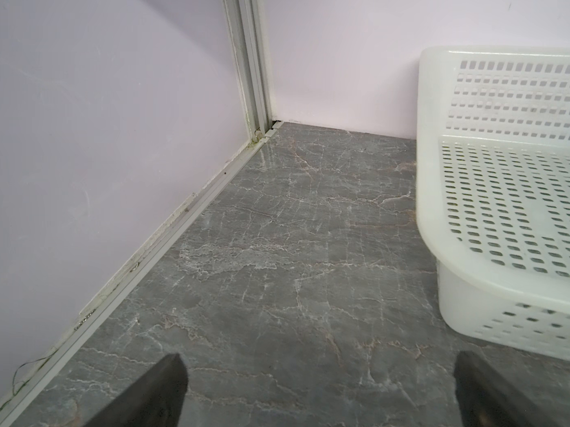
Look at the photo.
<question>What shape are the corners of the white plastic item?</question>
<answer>Its corners are rounded.</answer>
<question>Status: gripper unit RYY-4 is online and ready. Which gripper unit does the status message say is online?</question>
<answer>The unit reported online is RYY-4.</answer>
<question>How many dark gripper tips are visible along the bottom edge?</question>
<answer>Two gripper tips.</answer>
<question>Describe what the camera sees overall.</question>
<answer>The view shows a dark grey surface with a veined, marble-like pattern, bordered by plain pale walls. A white plastic item with many small holes sits on the right, cut off by the photo's edge. Two dark, blurry gripper tips show at the bottom.</answer>
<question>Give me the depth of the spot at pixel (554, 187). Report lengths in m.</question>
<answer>0.270 metres.</answer>
